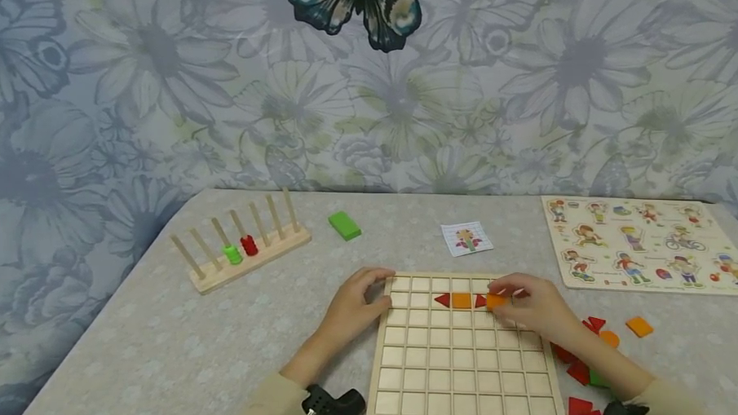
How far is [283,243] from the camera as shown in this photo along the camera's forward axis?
2.154 feet

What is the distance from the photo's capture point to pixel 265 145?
690 millimetres

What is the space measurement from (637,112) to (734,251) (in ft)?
0.957

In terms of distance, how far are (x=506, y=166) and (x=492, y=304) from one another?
28.9 centimetres

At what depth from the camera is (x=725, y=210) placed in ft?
2.025

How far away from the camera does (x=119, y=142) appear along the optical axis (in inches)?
25.44

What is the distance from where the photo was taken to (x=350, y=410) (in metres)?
0.433

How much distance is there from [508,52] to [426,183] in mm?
301

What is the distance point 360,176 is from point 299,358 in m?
0.394

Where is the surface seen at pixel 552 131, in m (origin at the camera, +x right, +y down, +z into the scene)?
(0.293, -0.137, 0.591)

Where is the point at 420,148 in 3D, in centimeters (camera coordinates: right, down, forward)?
(9.0, -11.5, 66.9)

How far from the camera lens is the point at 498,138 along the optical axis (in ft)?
2.072

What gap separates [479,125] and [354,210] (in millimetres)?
271

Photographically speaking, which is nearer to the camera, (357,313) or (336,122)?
(357,313)

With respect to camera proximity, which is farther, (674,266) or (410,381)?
(674,266)

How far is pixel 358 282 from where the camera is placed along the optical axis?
533 mm

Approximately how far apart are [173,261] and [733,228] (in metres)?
0.909

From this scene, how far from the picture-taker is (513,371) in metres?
0.462

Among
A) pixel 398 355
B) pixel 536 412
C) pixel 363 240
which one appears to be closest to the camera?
pixel 536 412

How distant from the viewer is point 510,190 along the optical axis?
708 mm

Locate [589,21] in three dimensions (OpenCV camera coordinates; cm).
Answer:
(28.5, -27.2, 46.5)

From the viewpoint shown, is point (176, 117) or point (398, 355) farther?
point (176, 117)

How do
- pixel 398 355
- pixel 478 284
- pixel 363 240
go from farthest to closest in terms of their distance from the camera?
pixel 363 240, pixel 478 284, pixel 398 355
